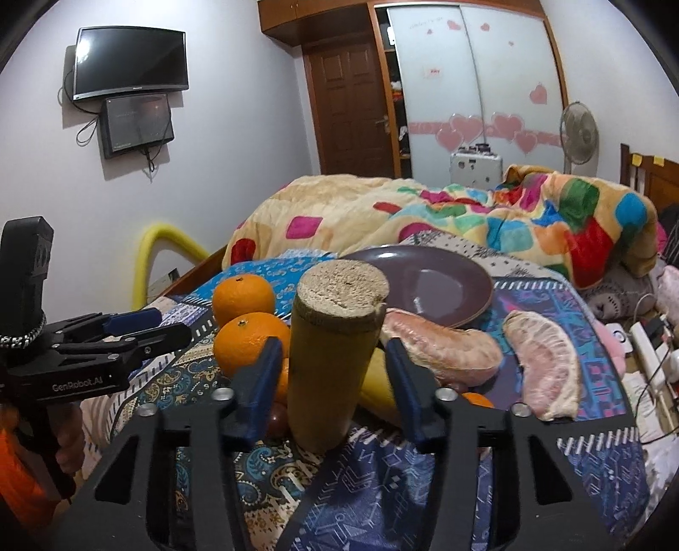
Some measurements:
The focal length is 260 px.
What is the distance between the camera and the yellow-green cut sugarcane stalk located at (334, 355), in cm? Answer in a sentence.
The camera depth at the yellow-green cut sugarcane stalk located at (334, 355) is 8.9 cm.
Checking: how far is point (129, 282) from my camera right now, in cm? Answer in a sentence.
Measured from the camera, point (129, 282) is 97.5 cm away.
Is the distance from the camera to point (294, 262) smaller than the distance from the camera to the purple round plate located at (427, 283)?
Nope.
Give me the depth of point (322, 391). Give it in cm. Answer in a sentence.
The camera is separated from point (322, 391) by 10.1 cm.
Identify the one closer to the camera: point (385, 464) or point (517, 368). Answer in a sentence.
Depth-wise, of point (385, 464) and point (517, 368), the nearer is point (385, 464).
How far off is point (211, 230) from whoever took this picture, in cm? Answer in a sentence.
The distance from the camera to point (211, 230) comes out to 149.6 cm.
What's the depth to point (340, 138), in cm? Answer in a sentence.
Point (340, 138) is at a depth of 250.8 cm.
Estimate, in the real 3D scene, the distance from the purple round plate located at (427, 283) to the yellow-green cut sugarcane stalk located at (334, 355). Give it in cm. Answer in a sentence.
Going straight from the purple round plate located at (427, 283) to the yellow-green cut sugarcane stalk located at (334, 355) covers 21.6 cm.
